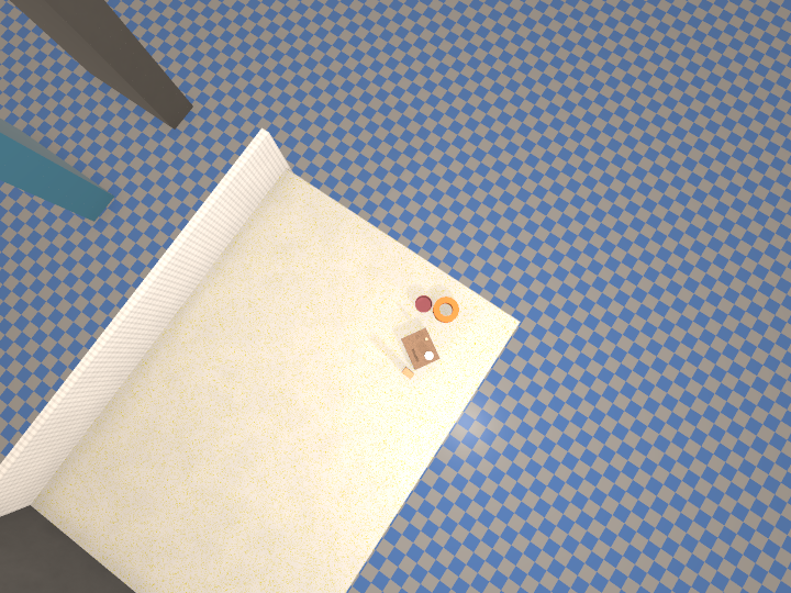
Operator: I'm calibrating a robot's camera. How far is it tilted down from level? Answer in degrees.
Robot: 81
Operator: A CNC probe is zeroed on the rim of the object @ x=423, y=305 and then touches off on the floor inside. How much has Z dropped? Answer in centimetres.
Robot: 1.6
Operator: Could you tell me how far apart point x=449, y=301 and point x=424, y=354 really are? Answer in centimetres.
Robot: 13.8
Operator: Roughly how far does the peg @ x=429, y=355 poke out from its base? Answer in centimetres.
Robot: 1.7
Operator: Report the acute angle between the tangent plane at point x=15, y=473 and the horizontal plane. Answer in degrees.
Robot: 90
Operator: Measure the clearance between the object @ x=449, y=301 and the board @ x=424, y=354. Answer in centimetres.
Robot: 3.5
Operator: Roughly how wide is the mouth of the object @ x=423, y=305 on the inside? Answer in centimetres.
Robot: 3.9
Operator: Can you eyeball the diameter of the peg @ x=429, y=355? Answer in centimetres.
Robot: 2.0
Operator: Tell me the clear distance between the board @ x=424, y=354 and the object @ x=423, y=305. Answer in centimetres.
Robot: 3.6
